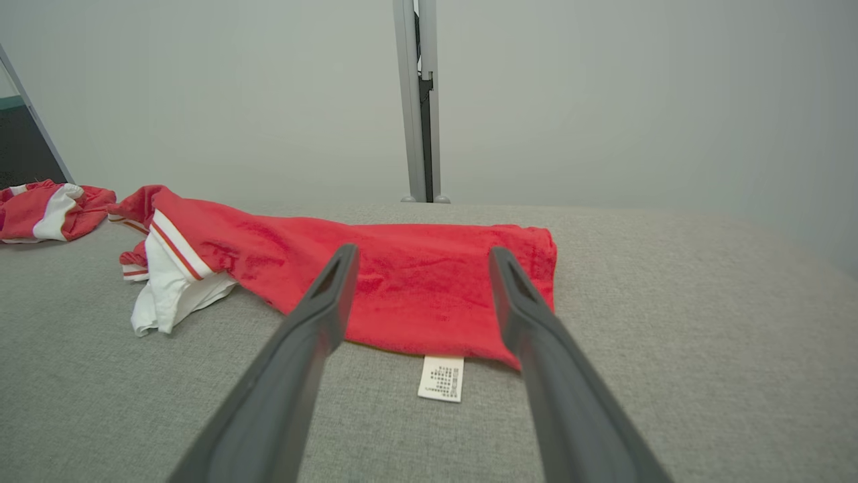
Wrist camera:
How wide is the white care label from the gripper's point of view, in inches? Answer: 1.0 in
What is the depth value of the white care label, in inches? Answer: 7.7 in
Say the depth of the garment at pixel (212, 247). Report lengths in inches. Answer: 10.3 in
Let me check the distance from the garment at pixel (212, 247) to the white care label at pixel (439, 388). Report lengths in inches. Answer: 8.2 in
